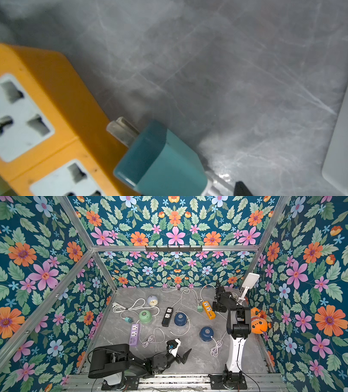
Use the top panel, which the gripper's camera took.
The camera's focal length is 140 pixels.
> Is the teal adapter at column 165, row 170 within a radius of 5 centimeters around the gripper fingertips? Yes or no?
Yes.
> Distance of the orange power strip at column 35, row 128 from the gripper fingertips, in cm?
roughly 9.5 centimeters
